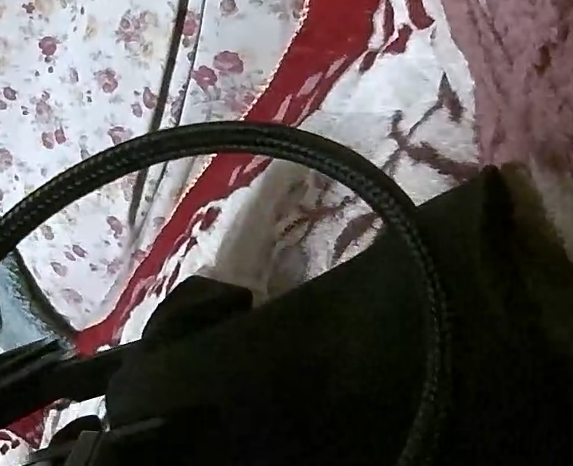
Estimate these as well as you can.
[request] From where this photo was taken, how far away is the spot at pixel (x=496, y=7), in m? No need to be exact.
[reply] Roughly 0.09 m
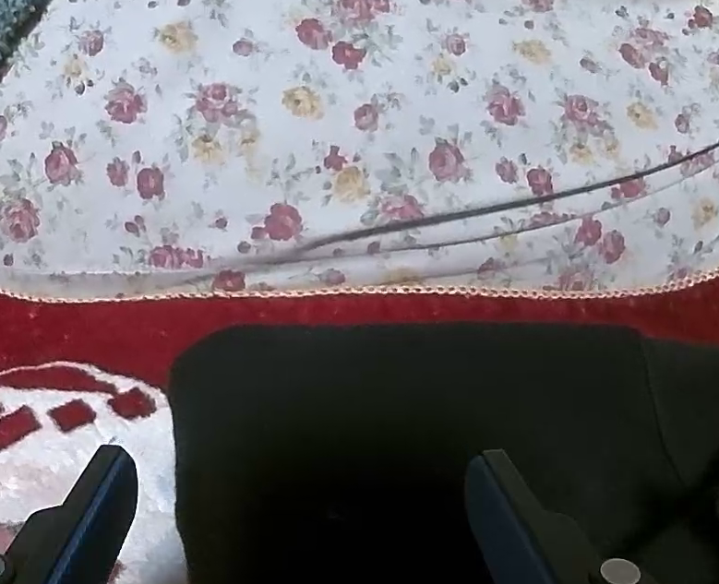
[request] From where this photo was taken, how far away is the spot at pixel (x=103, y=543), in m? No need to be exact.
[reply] Roughly 0.09 m
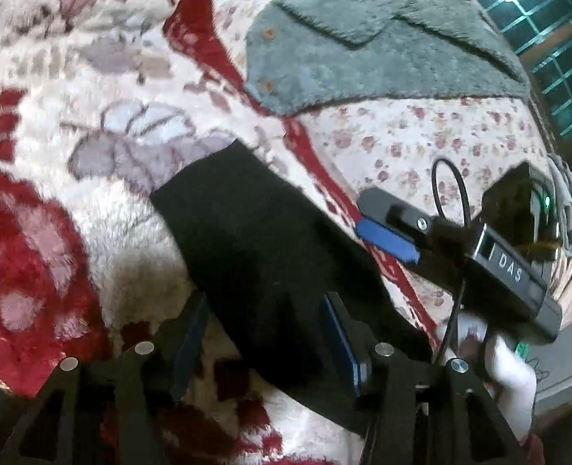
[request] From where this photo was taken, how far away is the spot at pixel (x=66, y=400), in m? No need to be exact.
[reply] Roughly 0.04 m
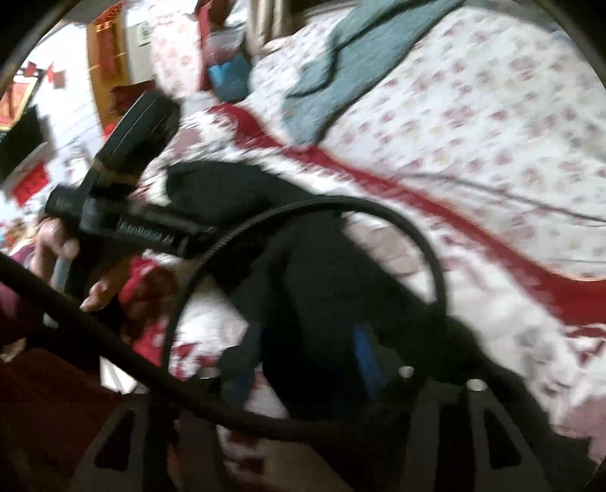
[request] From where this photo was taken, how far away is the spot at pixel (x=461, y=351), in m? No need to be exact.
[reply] Roughly 0.12 m
